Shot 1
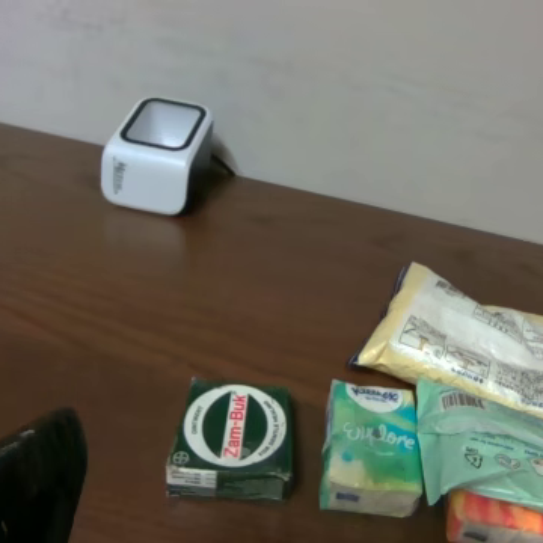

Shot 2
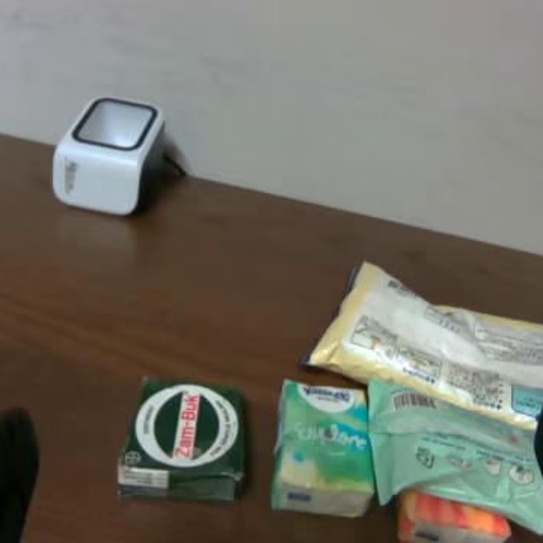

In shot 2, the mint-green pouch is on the right.
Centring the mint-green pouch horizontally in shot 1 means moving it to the left.
